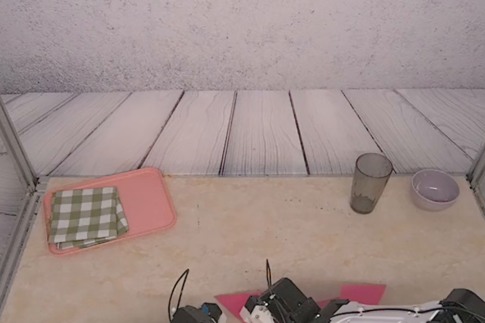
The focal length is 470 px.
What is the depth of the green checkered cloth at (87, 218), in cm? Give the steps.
Physical size: about 18.2 cm
Edges: (49, 222), (125, 214)
Size in the image = sqrt((125 - 49)^2 + (222 - 214)^2) = 76 px
Depth = focal length * physical size / size in the image = 470 * 18.2 / 76 = 112.6 cm
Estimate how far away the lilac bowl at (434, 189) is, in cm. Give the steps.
Physical size: about 11.8 cm
Edges: (410, 189), (459, 189)
Size in the image = 459 - 410 = 49 px
Depth = focal length * physical size / size in the image = 470 * 11.8 / 49 = 113.2 cm
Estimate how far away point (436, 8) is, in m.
0.94
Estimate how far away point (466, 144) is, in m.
1.20
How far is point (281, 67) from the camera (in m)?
1.04
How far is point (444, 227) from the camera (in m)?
1.14
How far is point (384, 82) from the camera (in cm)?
107.3
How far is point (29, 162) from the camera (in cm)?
123.1
